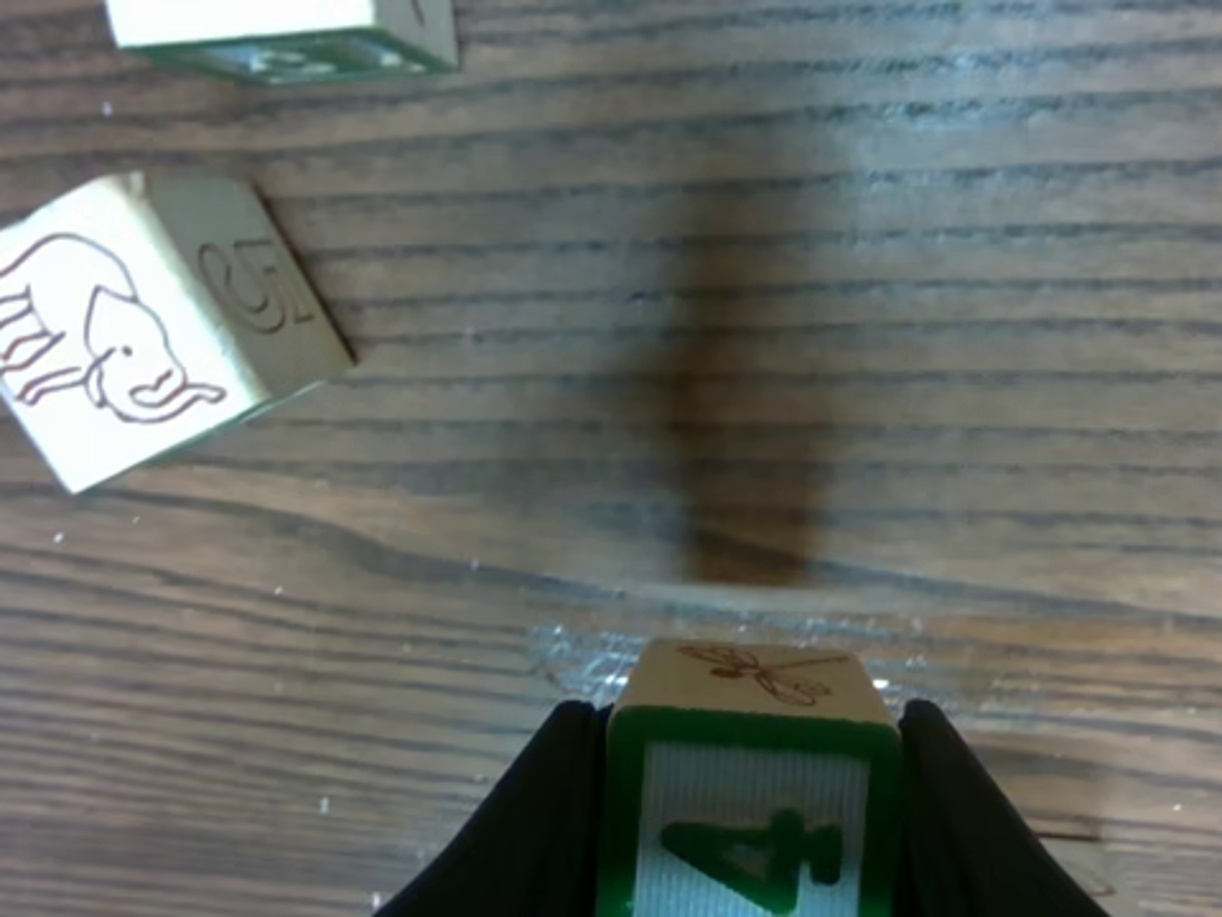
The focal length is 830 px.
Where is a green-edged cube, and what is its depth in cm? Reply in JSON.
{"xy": [278, 42], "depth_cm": 9.3}
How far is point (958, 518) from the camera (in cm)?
13.4
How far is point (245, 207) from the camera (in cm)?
11.6
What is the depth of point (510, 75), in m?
0.118
